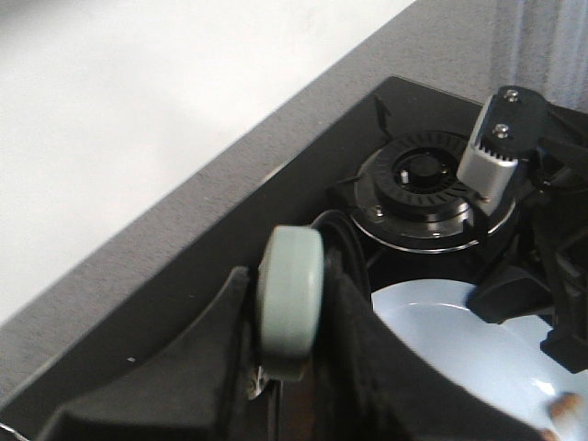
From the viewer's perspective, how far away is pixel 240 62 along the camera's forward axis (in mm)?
591

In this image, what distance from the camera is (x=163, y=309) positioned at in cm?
48.8

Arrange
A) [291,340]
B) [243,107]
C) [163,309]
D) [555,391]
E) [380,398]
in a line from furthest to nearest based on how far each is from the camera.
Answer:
[243,107] > [163,309] > [555,391] > [291,340] > [380,398]

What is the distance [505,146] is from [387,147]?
307 mm

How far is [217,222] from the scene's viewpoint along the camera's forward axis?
0.557 meters

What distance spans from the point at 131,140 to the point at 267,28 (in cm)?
23.0

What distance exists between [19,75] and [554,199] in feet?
1.484

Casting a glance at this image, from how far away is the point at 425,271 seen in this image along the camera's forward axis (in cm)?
43.8

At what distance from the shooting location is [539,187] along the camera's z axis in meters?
0.245

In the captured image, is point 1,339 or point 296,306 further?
point 1,339

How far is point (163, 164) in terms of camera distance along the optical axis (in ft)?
1.914

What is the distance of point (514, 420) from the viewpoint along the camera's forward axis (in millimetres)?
61

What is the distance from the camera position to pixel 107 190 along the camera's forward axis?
1.783ft

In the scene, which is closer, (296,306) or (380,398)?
(380,398)

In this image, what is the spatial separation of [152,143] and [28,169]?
0.138m

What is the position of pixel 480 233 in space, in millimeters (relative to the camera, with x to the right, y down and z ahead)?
(178, 32, 434)

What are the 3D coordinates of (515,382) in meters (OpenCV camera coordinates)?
(0.164, 0.135, 0.337)

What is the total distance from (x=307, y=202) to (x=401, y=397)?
1.564ft

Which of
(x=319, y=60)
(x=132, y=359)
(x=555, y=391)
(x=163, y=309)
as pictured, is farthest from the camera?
(x=319, y=60)

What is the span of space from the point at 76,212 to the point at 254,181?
0.215 m

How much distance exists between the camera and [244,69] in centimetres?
60.3

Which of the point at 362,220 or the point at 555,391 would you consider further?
the point at 362,220

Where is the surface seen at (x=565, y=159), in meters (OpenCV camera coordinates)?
(0.127, -0.019, 0.213)
